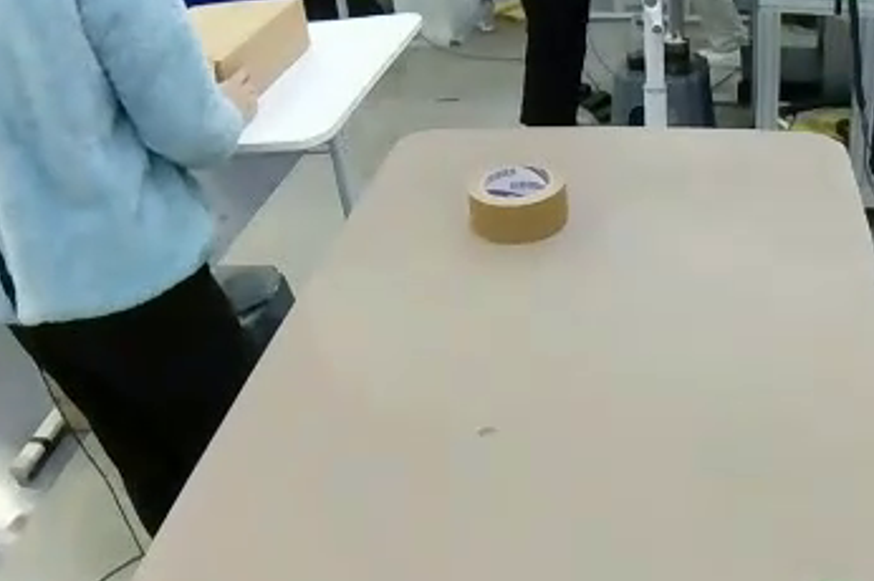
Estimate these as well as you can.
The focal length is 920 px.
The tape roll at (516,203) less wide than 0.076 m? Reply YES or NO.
NO
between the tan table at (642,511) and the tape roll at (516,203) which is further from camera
The tape roll
